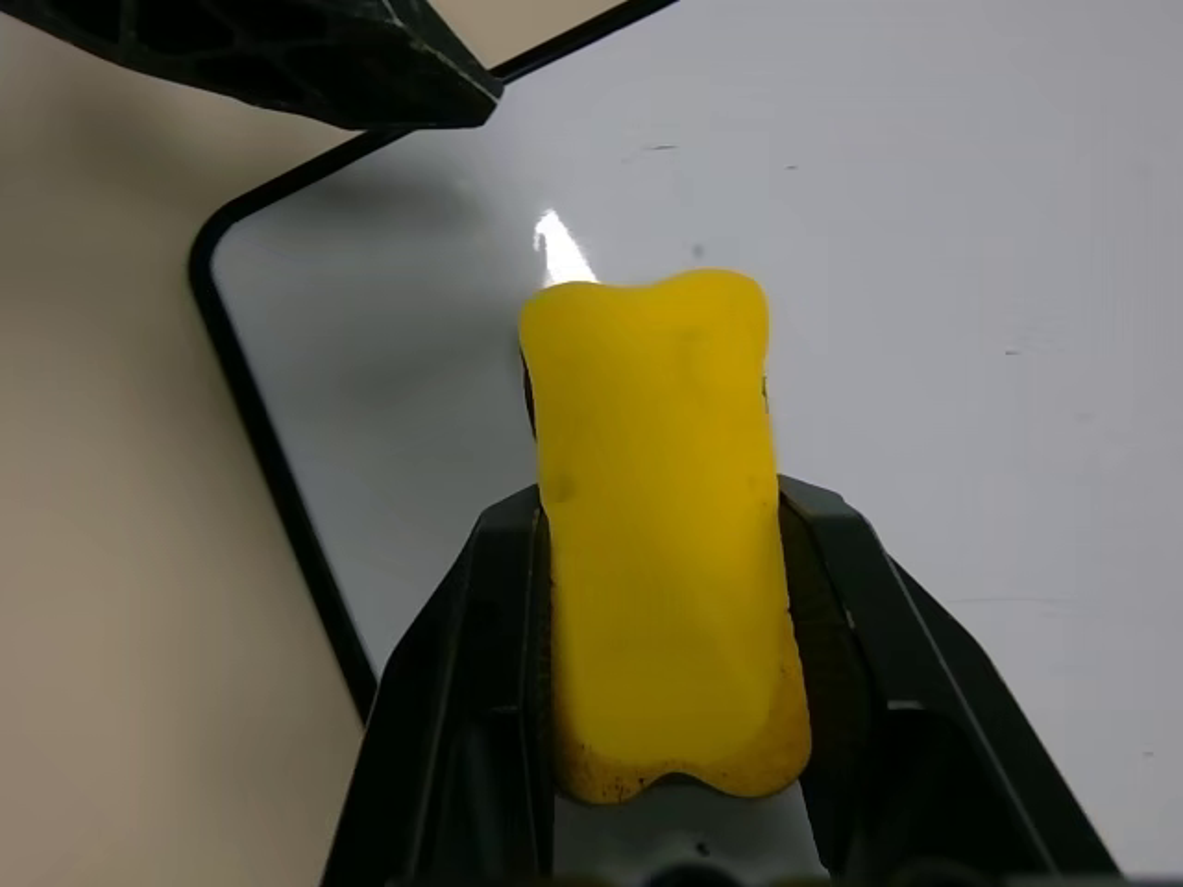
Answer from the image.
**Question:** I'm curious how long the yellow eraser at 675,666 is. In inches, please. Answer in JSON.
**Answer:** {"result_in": 2.3}

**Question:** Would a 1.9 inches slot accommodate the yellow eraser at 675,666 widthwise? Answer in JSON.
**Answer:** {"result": true}

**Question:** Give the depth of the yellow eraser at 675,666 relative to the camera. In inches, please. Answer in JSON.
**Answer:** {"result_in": 3.0}

